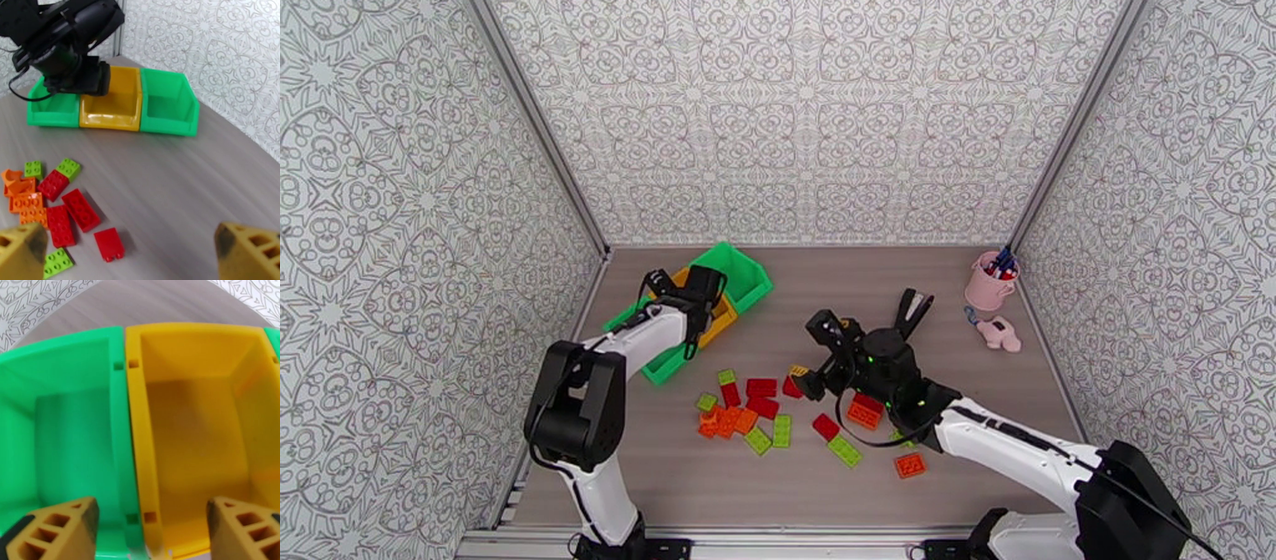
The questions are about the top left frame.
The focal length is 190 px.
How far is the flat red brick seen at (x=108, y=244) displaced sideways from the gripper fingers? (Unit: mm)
36 to the left

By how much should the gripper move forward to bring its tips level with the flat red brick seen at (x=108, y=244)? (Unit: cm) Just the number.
8.3

